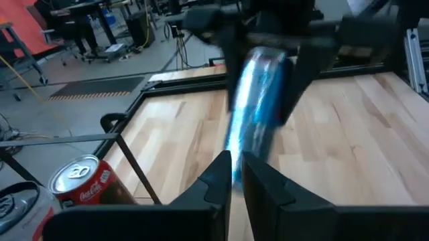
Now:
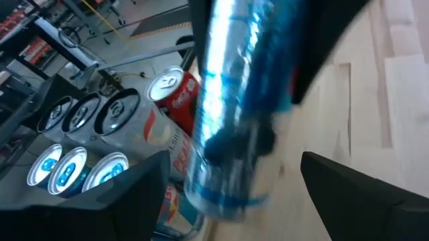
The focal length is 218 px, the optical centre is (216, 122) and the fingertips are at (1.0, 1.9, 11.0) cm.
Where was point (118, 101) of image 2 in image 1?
[9, 197]
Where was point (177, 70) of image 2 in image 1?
[92, 159]
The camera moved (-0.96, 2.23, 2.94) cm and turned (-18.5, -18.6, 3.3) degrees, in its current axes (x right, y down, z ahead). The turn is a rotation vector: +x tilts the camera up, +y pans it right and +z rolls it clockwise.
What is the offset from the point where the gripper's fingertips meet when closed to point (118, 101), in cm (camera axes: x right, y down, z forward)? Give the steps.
Same point in image 1: (9, 197)
Lens distortion: small
Without the rotation = (9, 197) rotated by (18.5, 18.6, -3.3) degrees = (123, 124)
Shift in y = 124 - 101 = 23 px
Pixels from centre = 124 - 122 = 2 px
Depth = (focal length * move down - pixels from centre * move ahead) / shift = (218 * 2.23 - 2 * 2.94) / 23 = (486.14 - 5.88) / 23 = 480.26 / 23 = 20.9 cm
Right of the camera = (x - centre x) * depth / focal length = (118 - 216) * 20.9 / 218 = -9.4 cm
Down from the camera = (y - centre y) * depth / focal length = (101 - 122) * 20.9 / 218 = -2.0 cm
From the fingertips = (right, down, depth) - fingertips = (-9.4, -2.0, 20.9) - (1.0, 1.9, 11.0) = (-10.4, -3.9, 9.9) cm
Would the fingertips close on that exact spot? no
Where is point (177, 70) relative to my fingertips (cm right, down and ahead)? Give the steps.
Same point in image 1: (92, 159)
Lens distortion: small
Without the rotation = (92, 159) rotated by (18.5, 18.6, -3.3) degrees = (174, 92)
Shift in y = 92 - 70 = 22 px
Pixels from centre = 92 - 122 = -30 px
Depth = (focal length * move down - pixels from centre * move ahead) / shift = (218 * 2.23 - (-30) * 2.94) / 22 = (486.14 - (-88.2)) / 22 = 574.34 / 22 = 26.1 cm
Right of the camera = (x - centre x) * depth / focal length = (177 - 216) * 26.1 / 218 = -4.7 cm
Down from the camera = (y - centre y) * depth / focal length = (70 - 122) * 26.1 / 218 = -6.2 cm
From the fingertips = (right, down, depth) - fingertips = (-4.7, -6.2, 26.1) - (1.0, 1.9, 11.0) = (-5.7, -8.1, 15.1) cm
Would the fingertips close on that exact spot? no
